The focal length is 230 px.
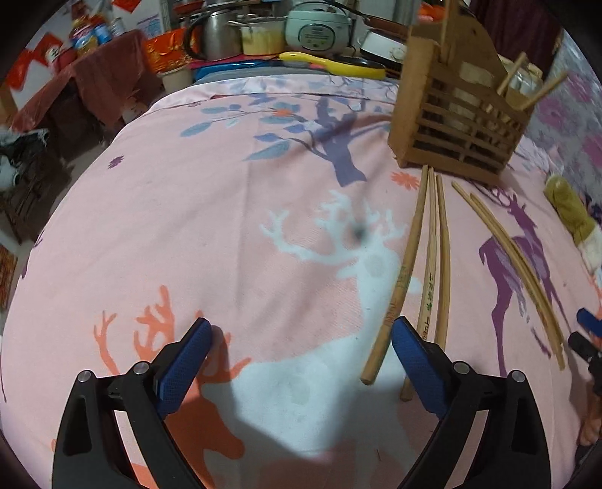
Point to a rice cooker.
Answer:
[320, 26]

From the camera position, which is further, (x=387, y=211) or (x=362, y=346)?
(x=387, y=211)

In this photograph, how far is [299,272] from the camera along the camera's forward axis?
134mm

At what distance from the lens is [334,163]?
0.193 metres

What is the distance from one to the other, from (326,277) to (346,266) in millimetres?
15

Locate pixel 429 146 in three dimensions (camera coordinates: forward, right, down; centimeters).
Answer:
(18.9, 12.8, -11.0)

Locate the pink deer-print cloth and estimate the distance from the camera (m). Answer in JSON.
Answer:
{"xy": [225, 225], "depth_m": 0.150}

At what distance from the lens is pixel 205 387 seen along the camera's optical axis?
0.095 meters

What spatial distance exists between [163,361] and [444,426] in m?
0.098

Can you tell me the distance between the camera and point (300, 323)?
0.118 metres

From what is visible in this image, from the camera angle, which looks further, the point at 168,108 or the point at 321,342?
the point at 168,108

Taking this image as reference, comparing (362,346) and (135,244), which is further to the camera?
(135,244)

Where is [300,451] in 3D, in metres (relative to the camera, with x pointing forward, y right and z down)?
(0.081, -0.001, 0.093)

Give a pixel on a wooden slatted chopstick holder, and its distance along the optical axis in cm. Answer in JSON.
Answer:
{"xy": [458, 112], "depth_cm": 14.9}

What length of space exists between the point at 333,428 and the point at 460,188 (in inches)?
9.42

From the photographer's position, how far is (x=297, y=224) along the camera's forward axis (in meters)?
0.153

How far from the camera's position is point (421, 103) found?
5.94 inches

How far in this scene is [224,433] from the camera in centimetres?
8.3

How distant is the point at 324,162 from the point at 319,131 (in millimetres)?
51

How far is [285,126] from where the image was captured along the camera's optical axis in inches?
8.86
